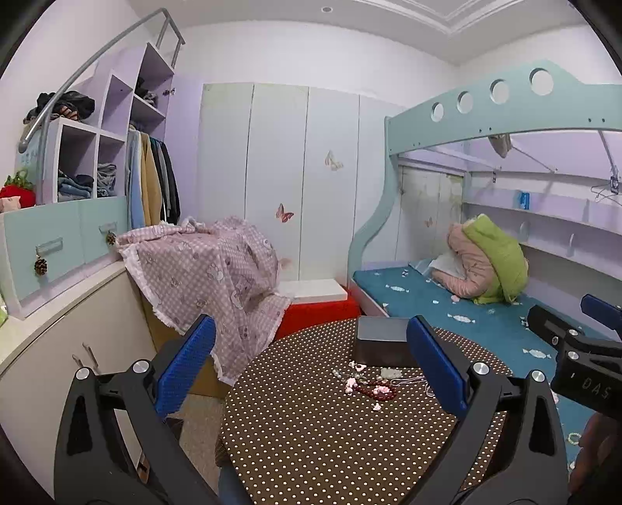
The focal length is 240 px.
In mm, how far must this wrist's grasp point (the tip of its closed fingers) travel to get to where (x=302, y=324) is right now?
1403

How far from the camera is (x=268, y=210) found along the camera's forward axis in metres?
1.616

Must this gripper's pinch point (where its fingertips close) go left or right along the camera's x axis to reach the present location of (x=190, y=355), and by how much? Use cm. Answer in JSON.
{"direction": "left", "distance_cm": 4.9}

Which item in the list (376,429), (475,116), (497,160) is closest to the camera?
(376,429)

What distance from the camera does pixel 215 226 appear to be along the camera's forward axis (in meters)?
1.292

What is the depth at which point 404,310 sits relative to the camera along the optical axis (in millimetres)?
1218

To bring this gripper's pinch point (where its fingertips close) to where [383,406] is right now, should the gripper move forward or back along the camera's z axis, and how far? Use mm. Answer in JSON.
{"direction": "forward", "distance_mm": 191}

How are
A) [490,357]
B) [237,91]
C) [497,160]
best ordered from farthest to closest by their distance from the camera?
1. [497,160]
2. [237,91]
3. [490,357]

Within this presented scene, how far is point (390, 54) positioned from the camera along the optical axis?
1486 mm

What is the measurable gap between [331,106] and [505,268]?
1630mm

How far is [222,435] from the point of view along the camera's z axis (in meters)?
0.251

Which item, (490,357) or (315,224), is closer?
(490,357)

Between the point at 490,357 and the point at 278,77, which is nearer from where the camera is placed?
the point at 490,357

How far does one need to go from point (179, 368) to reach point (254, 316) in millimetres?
1334

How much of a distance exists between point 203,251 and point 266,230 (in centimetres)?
80.5

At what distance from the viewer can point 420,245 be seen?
6.269 feet

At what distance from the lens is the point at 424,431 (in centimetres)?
25.3

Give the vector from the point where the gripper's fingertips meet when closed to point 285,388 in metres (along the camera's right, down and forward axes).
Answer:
(-0.046, 0.211, 0.243)

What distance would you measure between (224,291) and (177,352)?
2.845 ft

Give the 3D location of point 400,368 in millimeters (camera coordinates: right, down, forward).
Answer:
(182, 238, 417)

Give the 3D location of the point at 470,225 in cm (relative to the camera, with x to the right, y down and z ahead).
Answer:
(108.3, -17.1, 136.2)

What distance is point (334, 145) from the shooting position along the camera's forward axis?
1.595m

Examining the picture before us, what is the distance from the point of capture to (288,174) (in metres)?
1.583

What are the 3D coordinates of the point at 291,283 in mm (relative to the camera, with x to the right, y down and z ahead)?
(-140, 240, 1718)

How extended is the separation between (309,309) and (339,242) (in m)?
0.579

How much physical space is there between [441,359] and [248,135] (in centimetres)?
168.0

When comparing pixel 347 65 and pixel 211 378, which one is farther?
pixel 347 65
